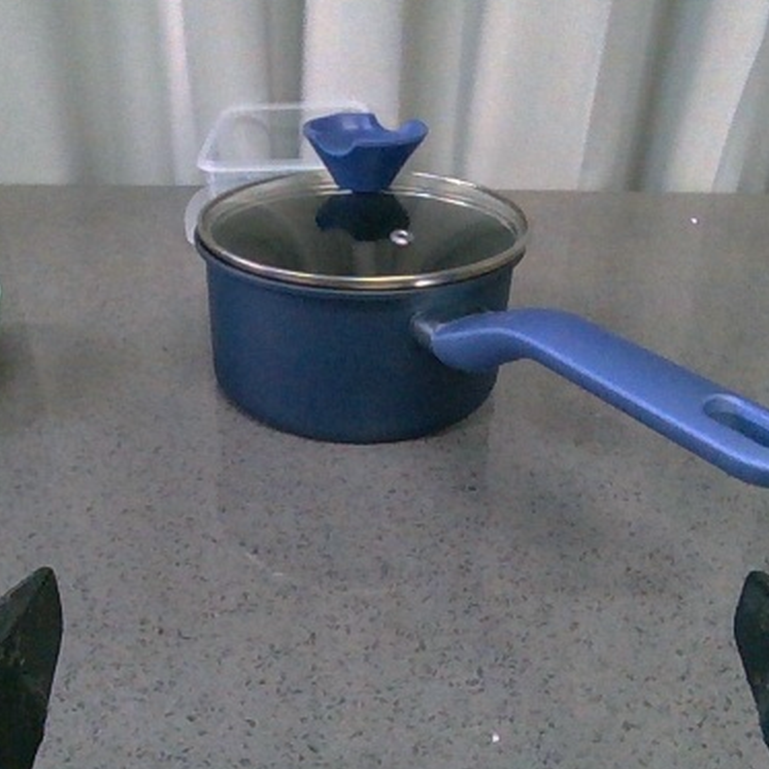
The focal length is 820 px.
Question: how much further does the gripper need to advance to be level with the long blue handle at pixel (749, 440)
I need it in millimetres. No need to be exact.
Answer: 127 millimeters

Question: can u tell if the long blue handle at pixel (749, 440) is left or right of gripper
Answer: right

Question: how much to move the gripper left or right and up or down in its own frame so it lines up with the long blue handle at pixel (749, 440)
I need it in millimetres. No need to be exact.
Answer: right: 118 millimeters, down: 58 millimeters

